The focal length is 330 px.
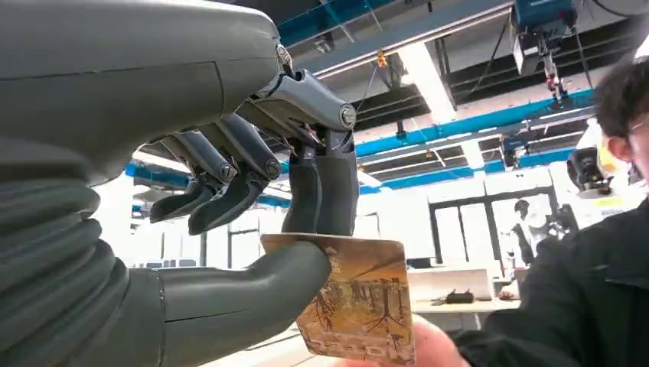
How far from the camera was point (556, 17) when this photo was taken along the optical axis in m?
1.85

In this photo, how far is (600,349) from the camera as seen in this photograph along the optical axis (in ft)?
1.38

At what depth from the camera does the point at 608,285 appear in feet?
1.40

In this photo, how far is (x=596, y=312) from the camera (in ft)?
1.40

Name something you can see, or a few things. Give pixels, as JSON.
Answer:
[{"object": "picture card", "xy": [359, 300]}]

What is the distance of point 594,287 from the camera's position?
1.429 feet

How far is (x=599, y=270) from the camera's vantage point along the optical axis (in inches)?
17.31
